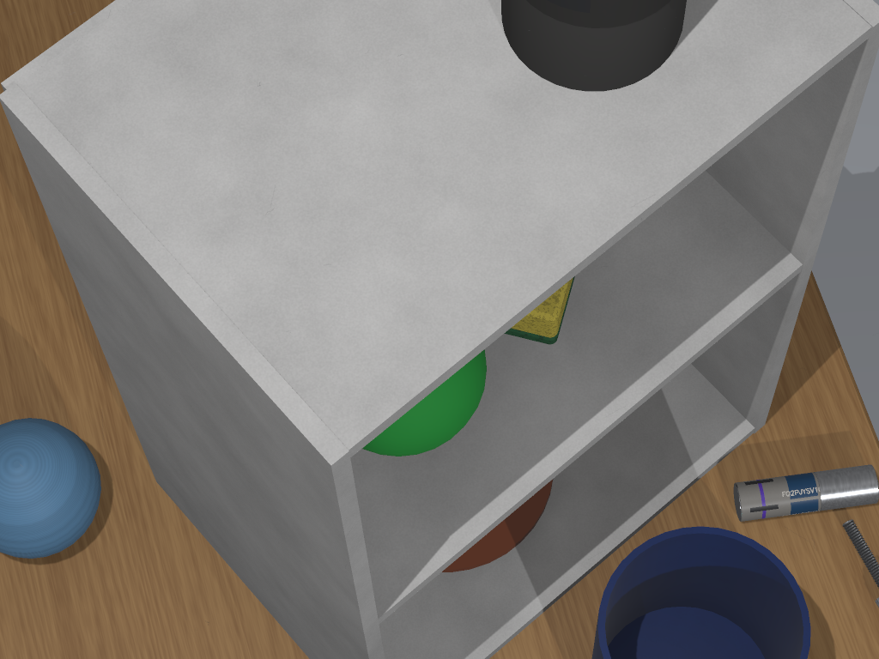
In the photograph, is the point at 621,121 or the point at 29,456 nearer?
the point at 621,121

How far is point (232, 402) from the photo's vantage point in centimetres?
76.5

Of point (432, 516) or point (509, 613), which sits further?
point (509, 613)

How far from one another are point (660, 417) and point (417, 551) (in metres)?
0.25

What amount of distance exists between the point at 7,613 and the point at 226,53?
0.41 metres

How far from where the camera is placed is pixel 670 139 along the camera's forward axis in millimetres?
734

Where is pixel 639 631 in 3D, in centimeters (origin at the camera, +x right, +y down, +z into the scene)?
(9.2, 13.8, 105.5)

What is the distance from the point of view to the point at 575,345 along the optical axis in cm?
90.8

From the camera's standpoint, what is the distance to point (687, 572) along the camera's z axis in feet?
3.31

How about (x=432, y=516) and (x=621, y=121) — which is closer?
(x=621, y=121)

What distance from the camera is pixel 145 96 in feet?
2.44

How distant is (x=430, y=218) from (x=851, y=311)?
45.82 inches

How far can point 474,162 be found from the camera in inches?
28.85

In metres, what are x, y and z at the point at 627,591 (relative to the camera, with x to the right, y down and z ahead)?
(0.081, 0.114, 0.996)

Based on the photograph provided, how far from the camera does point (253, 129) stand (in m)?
0.74

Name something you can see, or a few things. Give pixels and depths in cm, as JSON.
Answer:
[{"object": "ball", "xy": [45, 487], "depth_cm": 102.9}]

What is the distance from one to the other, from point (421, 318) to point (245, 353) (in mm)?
56

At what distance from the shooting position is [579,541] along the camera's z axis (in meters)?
1.07
